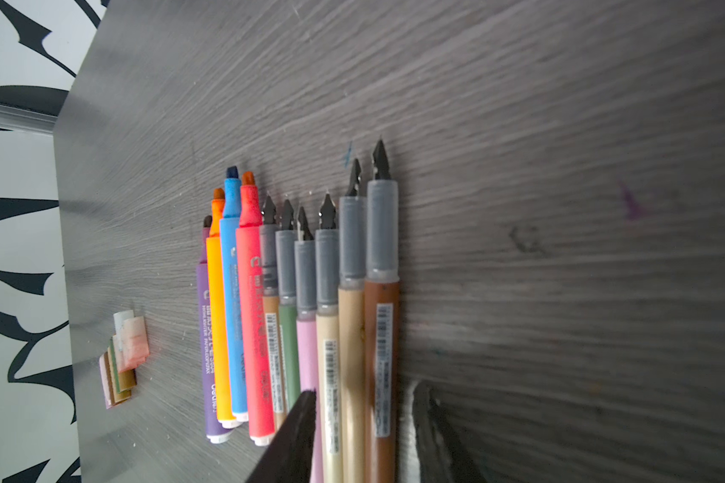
You're trying to reach the pen caps located at (122, 358). Move left or right? Reply in plain English. Going by the photo, left.
What's the forward offset of the brown pen located at (381, 337) from the fingertips along the tool axis? Reply in plain English. That'd be 1.1 centimetres.
The brown pen located at (381, 337): lateral and vertical shift needed to align the TCP? Reply in plain English. Roughly 0.6 centimetres to the right and 1.6 centimetres up.
What distance is the pen caps located at (122, 358) from the camera at? Reply in plain English. Depth: 28.2 centimetres.
